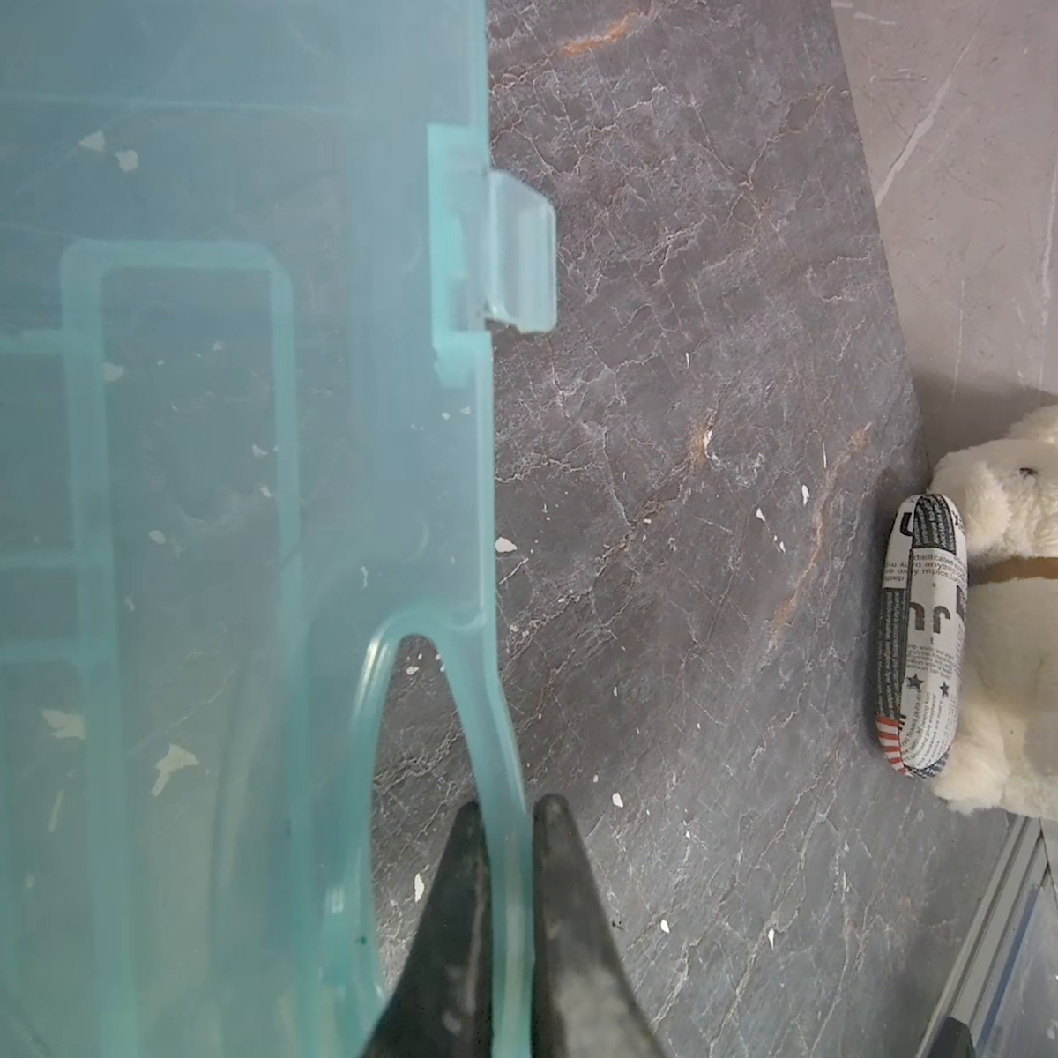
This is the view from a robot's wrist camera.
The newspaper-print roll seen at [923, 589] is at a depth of 13.5 inches.
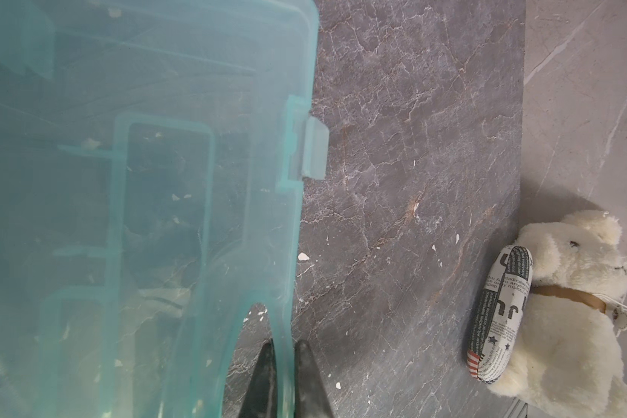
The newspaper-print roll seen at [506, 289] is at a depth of 11.5 inches.
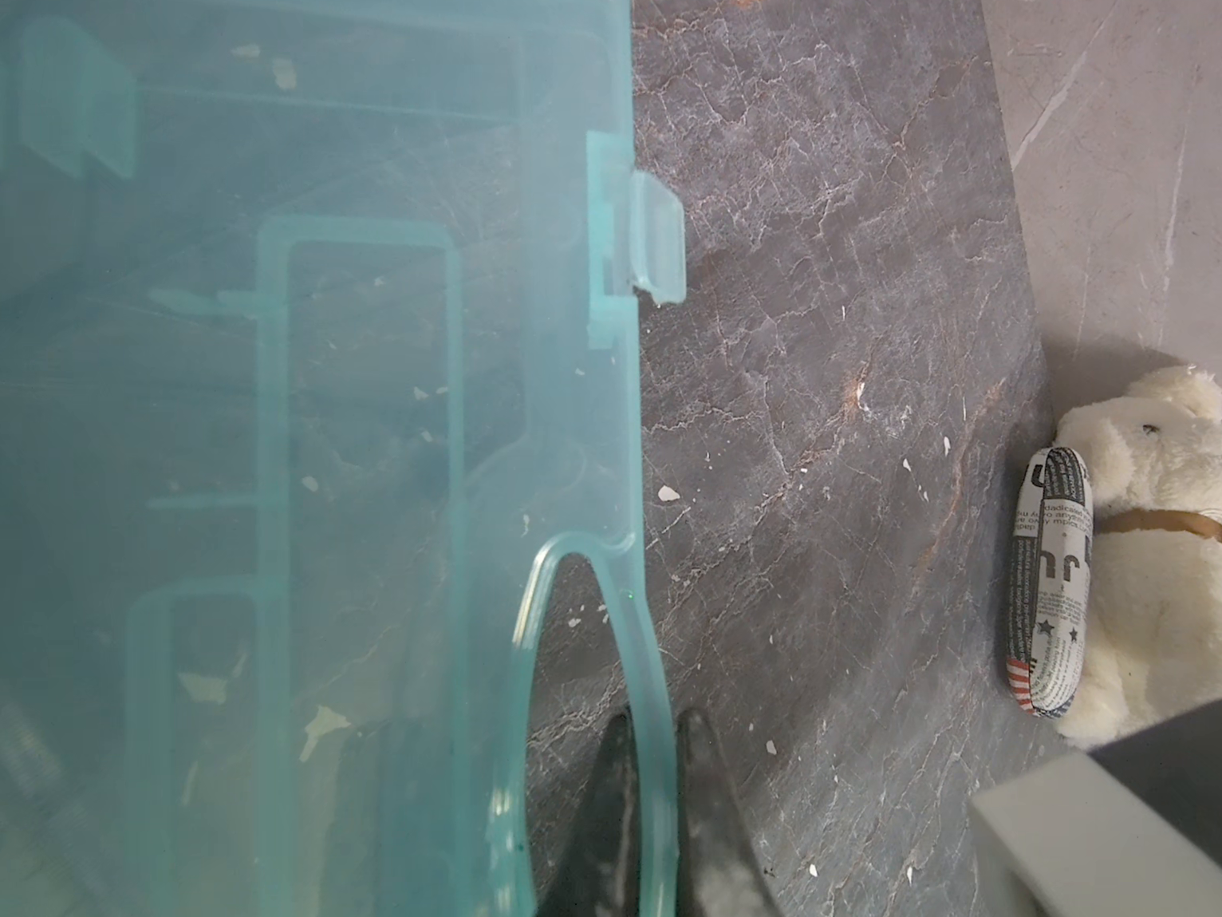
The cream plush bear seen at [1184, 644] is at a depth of 12.5 inches.
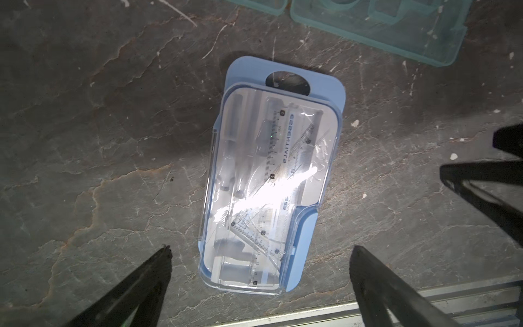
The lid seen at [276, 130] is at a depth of 6.0 inches.
